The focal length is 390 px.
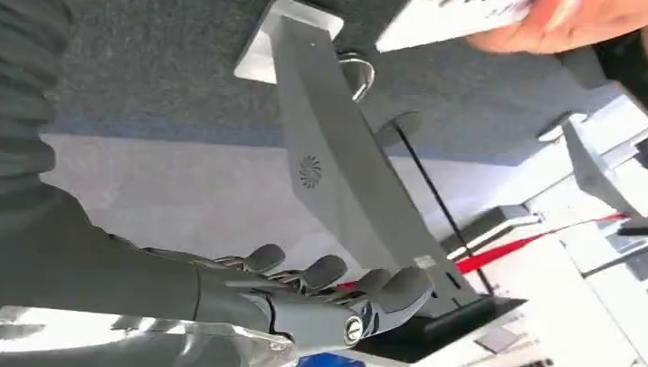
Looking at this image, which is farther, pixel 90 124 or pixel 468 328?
pixel 90 124

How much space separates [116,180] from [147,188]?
0.15 metres

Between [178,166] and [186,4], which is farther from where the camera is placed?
[178,166]

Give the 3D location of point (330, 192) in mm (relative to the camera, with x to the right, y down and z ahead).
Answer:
(18, 25, 1074)

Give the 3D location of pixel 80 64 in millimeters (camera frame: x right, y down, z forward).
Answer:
(-730, -355, 1148)

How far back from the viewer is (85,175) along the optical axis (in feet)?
5.19

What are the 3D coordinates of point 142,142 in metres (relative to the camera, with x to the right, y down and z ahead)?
(-0.730, -0.164, 1.553)

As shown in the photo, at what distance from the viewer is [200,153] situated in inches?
68.79

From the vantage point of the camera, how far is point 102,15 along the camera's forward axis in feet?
3.42

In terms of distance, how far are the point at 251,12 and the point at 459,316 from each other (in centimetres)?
105.4

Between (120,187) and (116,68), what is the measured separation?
695mm

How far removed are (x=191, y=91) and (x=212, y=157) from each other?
450 millimetres

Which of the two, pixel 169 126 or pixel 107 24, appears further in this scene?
pixel 169 126

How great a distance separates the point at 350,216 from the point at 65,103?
996 mm

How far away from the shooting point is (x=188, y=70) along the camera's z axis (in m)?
1.32

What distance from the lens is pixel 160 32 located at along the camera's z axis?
115.2 cm

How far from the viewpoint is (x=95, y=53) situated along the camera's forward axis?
113.3cm

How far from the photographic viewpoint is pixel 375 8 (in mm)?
1417

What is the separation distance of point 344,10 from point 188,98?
0.64m

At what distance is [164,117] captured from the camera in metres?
1.47

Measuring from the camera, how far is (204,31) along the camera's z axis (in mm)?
1210
